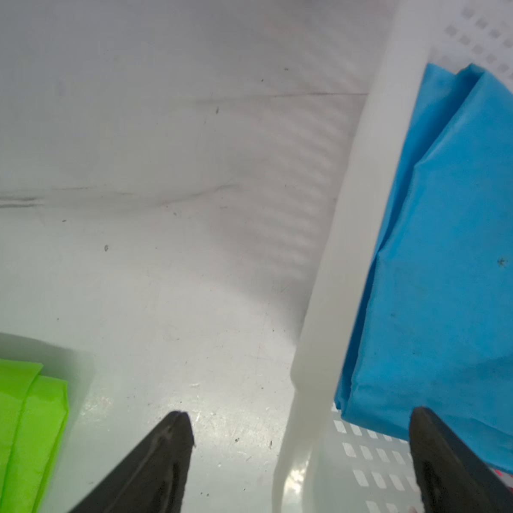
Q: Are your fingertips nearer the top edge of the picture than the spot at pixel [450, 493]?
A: Yes
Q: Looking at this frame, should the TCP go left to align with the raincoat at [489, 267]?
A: No
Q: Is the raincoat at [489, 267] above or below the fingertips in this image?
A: Above
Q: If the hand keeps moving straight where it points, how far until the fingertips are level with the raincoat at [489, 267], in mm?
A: Around 113 millimeters
